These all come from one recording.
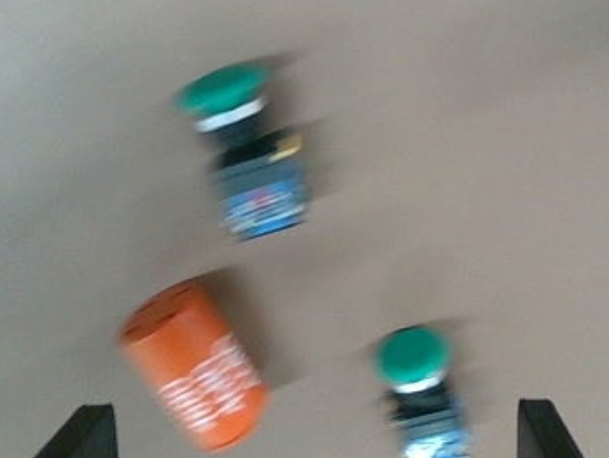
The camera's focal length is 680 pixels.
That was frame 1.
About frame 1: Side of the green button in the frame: right.
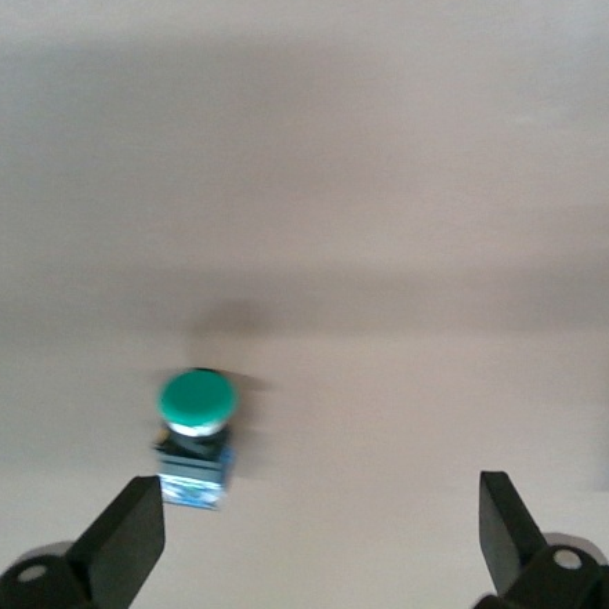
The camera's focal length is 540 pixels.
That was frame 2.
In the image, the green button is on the left.
